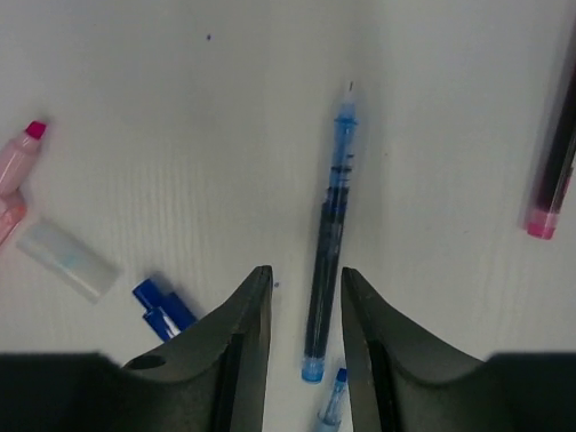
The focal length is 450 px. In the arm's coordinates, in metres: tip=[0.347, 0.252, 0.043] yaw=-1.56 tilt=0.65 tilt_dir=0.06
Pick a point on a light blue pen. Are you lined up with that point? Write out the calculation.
Light blue pen: pixel (327, 421)
Going straight down, the gripper lands at: (309, 251)
Offset right in the picture ≈ 0.008 m
Offset up in the picture ≈ -0.077 m
Picture right, in the arm's axes = (cos(yaw), sin(yaw)) = (cos(-1.56), sin(-1.56)) = (0.011, -1.000)
Picture up, in the arm's axes = (-sin(yaw), cos(yaw)) = (1.000, 0.011)
Move = offset right × picture right + offset up × picture up = 0.008 × (0.011, -1.000) + (-0.077) × (1.000, 0.011) = (-0.077, -0.009) m
New position = tip + move = (0.347, 0.252) + (-0.077, -0.009) = (0.270, 0.243) m
Length of the move = √((-0.077)² + (-0.009)²) = 0.078 m
Lined up (within 0.02 m)? 0.078 ≥ 0.02, so no
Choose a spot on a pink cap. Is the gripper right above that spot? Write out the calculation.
Pink cap: pixel (543, 222)
Going straight down, the gripper lands at: (309, 251)
Offset right in the picture ≈ 0.090 m
Offset up in the picture ≈ 0.013 m
Picture right, in the arm's axes = (cos(yaw), sin(yaw)) = (cos(-1.56), sin(-1.56)) = (0.011, -1.000)
Picture up, in the arm's axes = (-sin(yaw), cos(yaw)) = (1.000, 0.011)
Move = offset right × picture right + offset up × picture up = 0.090 × (0.011, -1.000) + 0.013 × (1.000, 0.011) = (0.014, -0.090) m
New position = tip + move = (0.347, 0.252) + (0.014, -0.090) = (0.361, 0.162) m
Length of the move = √(0.014² + (-0.090)²) = 0.091 m
Lined up (within 0.02 m)? 0.091 ≥ 0.02, so no
